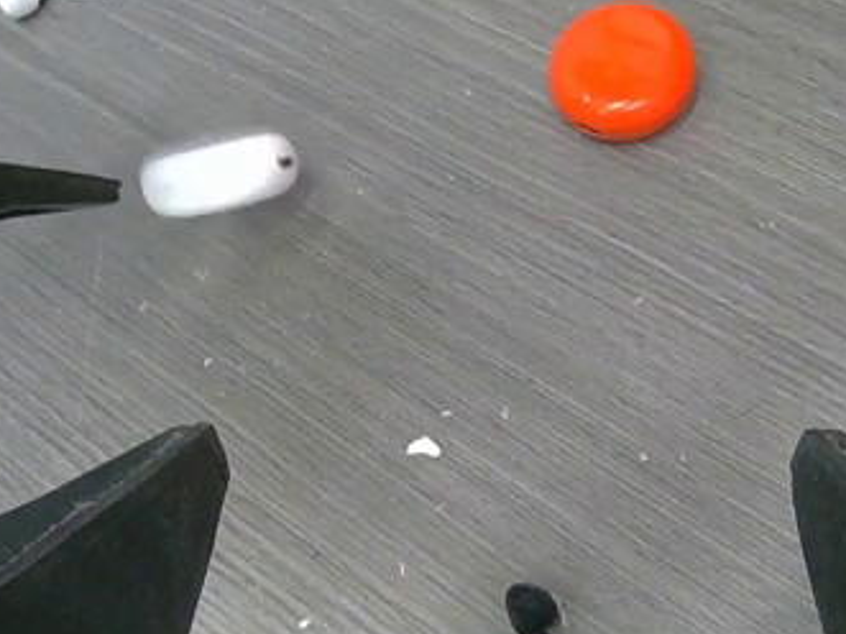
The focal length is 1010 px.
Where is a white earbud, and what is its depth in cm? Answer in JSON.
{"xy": [215, 175], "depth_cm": 31.3}
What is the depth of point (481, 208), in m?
0.34
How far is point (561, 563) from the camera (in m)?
0.29
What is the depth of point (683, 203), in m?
0.33
